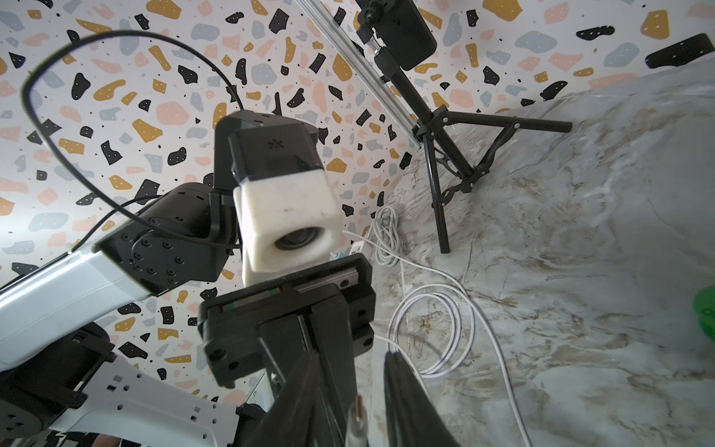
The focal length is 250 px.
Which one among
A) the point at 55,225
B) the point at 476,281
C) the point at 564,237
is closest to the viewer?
the point at 564,237

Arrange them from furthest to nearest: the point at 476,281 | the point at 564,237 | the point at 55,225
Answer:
the point at 55,225 > the point at 476,281 > the point at 564,237

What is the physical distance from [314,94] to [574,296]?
2.209ft

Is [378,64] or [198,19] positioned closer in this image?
[378,64]

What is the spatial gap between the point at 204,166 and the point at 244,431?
0.524 metres

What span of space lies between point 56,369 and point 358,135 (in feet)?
2.311

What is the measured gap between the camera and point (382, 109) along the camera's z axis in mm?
770

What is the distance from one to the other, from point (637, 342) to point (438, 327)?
20.6cm

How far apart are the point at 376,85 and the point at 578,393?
28.81 inches

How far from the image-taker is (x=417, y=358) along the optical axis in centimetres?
38.1

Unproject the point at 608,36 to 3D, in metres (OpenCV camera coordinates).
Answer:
(0.381, -0.257, 0.371)

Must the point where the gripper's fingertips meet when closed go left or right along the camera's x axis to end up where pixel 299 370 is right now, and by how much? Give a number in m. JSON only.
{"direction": "left", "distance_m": 0.018}

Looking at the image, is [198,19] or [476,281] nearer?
[476,281]

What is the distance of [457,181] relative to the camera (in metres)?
0.539

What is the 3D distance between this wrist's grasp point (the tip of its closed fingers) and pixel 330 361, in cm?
2.8

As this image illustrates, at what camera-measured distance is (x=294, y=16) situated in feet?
2.089

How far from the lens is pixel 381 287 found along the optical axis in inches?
21.02

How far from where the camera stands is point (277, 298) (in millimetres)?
133

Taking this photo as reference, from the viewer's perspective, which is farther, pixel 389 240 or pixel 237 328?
pixel 389 240

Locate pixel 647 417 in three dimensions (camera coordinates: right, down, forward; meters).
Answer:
(0.239, 0.147, 0.202)

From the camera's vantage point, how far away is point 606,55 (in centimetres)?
39.1

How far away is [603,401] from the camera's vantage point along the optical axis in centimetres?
22.4

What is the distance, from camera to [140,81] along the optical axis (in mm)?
546

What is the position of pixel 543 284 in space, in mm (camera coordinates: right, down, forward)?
(237, 73, 310)

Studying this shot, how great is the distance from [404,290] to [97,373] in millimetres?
438

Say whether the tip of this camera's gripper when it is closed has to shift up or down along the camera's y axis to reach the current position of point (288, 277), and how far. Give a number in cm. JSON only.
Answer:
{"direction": "up", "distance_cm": 2.1}

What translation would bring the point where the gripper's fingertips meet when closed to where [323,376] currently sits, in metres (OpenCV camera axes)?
(-0.014, 0.018, 0.024)
